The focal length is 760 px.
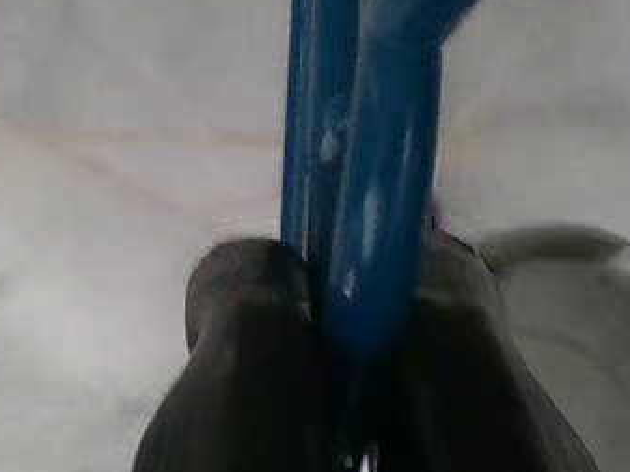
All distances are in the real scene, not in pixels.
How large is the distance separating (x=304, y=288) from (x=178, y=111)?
1.770 feet

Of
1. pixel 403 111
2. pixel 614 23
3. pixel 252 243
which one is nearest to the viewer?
pixel 403 111

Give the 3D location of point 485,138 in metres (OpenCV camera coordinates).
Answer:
(0.130, -0.074, 0.587)

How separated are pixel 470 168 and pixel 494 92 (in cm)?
6.0

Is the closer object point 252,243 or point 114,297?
point 252,243

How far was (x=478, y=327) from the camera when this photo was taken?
7.0 centimetres

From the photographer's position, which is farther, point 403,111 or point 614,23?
point 614,23

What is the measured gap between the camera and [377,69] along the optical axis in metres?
0.062

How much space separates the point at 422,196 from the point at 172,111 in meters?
0.553

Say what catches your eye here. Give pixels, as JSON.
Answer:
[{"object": "blue hanger", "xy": [381, 49]}]

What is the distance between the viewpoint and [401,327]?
70mm

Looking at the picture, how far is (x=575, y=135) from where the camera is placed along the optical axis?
0.588 m

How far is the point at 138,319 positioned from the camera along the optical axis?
62.4 centimetres

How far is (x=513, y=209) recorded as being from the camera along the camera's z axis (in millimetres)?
597

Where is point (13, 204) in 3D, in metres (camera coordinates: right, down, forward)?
(-0.250, -0.026, 0.610)

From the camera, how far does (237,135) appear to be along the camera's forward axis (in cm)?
59.8

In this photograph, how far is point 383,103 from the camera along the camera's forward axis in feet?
0.205

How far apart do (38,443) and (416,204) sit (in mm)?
651
